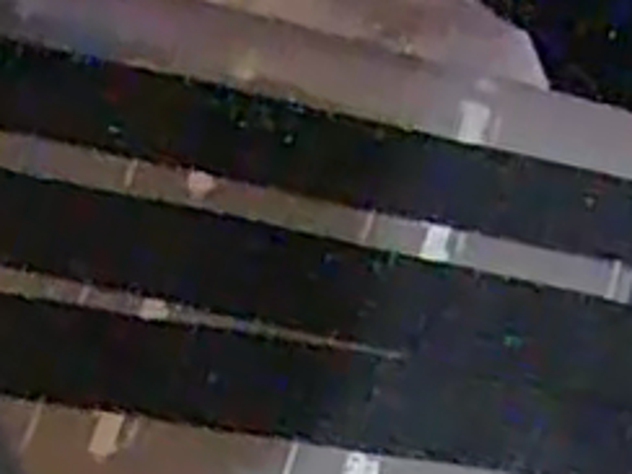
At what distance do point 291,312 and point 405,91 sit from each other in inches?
2.79

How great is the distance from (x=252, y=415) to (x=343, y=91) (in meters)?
0.093

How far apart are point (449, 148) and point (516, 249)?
1.29 inches

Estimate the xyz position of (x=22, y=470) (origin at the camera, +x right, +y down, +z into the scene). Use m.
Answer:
(-0.071, 0.057, 0.358)

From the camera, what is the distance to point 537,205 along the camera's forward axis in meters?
0.387

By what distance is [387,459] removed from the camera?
0.362 metres

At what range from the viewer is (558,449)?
0.365 metres

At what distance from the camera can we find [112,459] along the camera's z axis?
35.9cm

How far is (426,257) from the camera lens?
38.1cm

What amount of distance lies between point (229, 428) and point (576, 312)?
0.091 metres

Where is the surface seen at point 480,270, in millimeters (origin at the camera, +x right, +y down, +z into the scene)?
(41, 9, 380)

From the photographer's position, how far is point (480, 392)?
1.211 ft

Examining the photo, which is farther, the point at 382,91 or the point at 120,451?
the point at 382,91

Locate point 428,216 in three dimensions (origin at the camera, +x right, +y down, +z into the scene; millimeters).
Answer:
(29, -5, 385)

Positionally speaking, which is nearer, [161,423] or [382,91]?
[161,423]

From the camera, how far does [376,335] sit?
0.373 m

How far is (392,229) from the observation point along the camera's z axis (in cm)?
38.3

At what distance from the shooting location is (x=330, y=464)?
0.361 m

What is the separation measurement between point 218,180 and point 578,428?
0.362ft

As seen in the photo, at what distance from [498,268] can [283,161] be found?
0.062 meters
